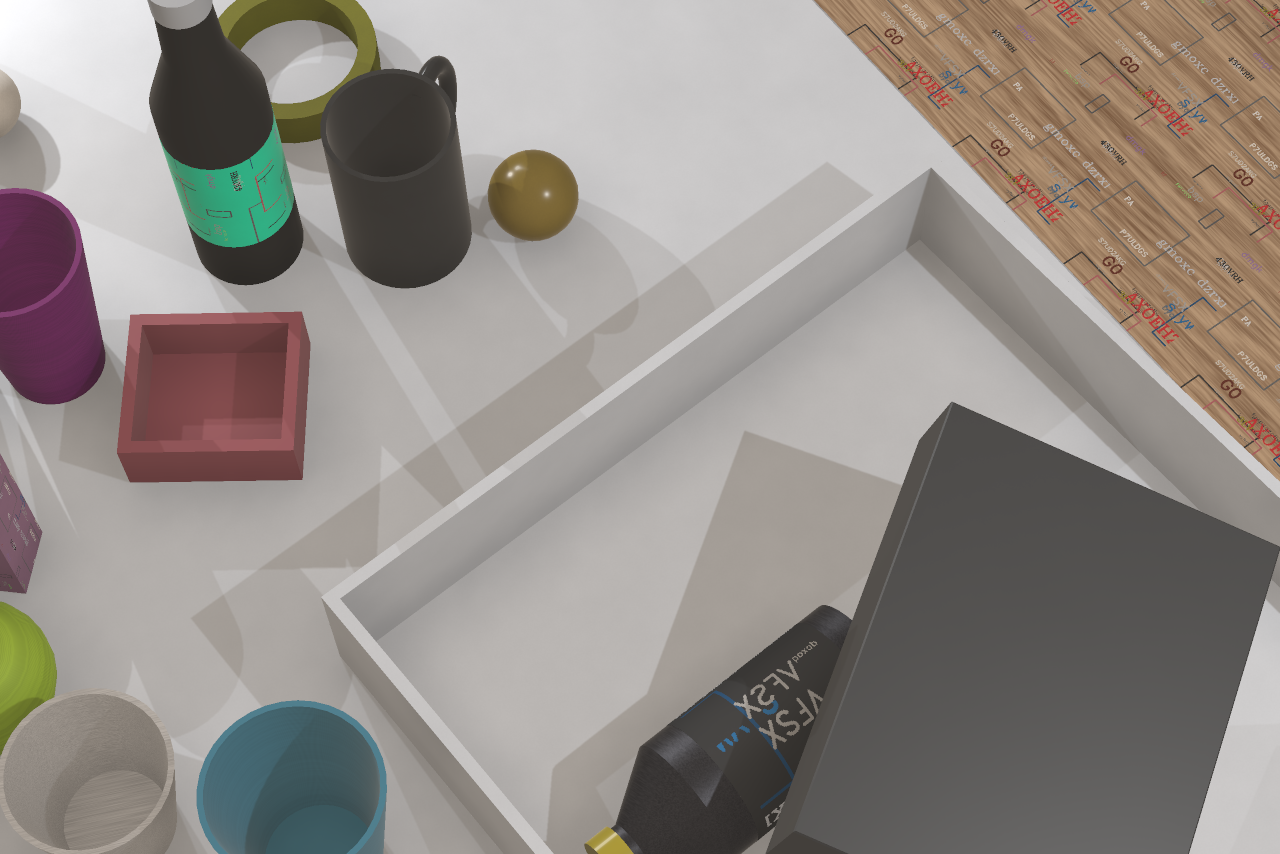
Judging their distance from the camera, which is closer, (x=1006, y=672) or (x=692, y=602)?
(x=1006, y=672)

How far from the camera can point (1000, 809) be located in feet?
3.680

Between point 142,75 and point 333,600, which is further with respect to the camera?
point 142,75

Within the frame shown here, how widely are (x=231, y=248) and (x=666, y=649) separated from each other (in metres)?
0.322

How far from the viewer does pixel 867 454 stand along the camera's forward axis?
4.339ft

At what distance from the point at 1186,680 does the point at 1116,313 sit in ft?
3.957

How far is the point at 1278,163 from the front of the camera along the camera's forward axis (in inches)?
94.64

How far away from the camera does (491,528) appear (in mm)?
1273

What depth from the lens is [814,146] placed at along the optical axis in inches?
55.77

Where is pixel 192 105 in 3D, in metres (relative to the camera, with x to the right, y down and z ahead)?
(-0.222, -0.160, 1.242)

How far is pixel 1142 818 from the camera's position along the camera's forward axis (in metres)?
1.133

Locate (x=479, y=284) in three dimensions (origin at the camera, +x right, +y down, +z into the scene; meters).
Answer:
(-0.088, -0.079, 1.378)

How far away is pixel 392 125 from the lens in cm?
135.6

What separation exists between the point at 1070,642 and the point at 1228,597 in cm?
8.4

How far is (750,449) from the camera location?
4.347ft

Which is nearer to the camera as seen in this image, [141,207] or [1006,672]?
[1006,672]

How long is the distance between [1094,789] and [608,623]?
274 millimetres
